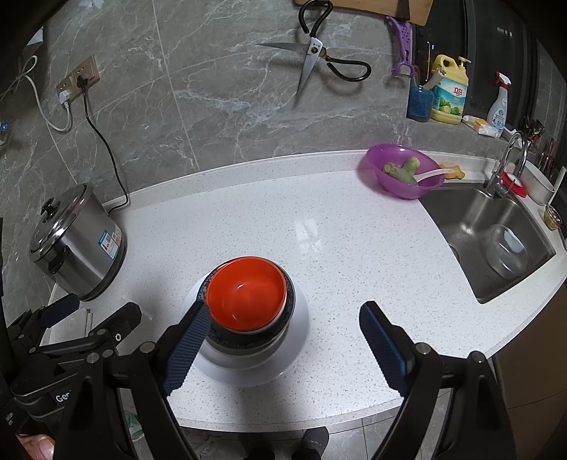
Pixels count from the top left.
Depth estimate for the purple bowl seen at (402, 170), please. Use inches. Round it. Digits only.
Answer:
17
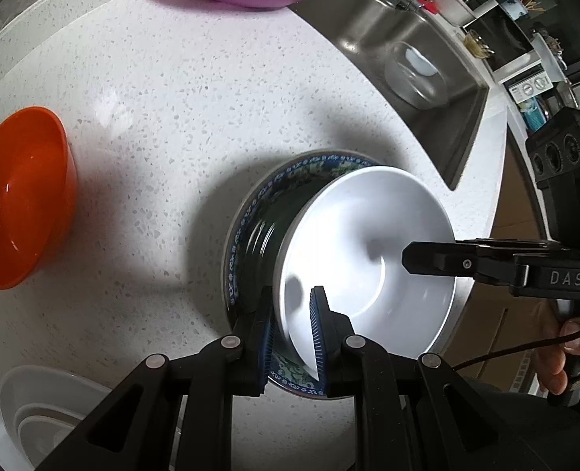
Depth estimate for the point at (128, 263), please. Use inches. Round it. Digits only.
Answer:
5
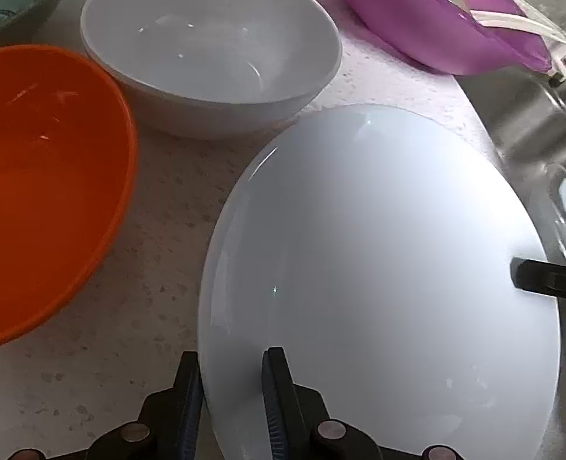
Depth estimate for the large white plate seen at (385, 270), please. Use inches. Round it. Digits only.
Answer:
6
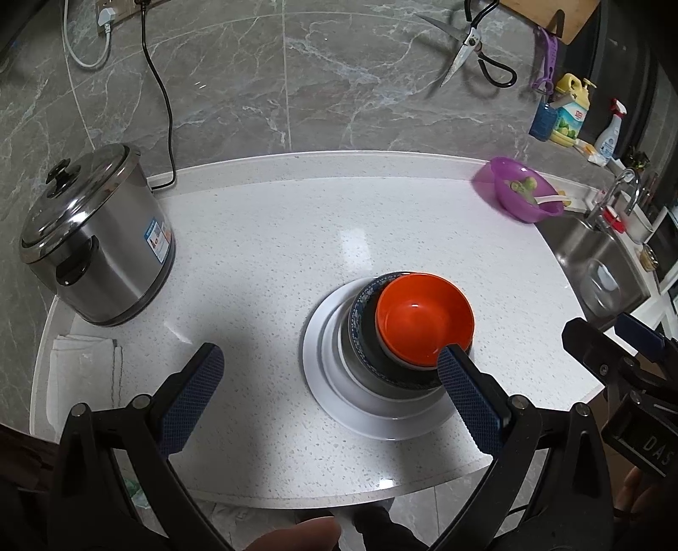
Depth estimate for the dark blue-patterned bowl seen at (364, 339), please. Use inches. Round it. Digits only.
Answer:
10
